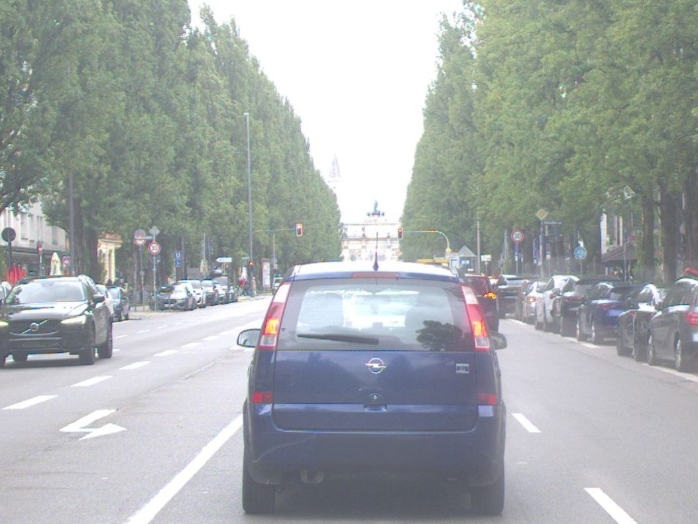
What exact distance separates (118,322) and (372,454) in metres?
29.3

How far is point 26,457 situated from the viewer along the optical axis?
61.8ft

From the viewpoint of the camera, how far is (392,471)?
1349 centimetres

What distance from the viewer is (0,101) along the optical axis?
260 ft

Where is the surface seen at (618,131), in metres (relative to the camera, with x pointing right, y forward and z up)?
(8.82, 74.36, 4.24)

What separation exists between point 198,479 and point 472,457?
3.79 m

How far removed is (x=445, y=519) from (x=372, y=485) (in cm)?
54

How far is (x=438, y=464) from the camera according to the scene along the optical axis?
13.4 meters

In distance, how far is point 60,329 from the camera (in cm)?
4147

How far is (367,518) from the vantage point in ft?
46.3

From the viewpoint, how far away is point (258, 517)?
13.9 meters

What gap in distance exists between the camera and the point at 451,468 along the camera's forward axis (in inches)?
532

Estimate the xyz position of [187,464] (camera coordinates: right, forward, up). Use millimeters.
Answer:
(-1286, 18195, -1609)

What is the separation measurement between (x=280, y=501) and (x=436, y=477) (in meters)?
1.00

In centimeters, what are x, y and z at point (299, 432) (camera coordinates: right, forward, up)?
(-30, 1351, -100)

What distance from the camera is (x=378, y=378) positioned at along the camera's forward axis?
13.5 metres
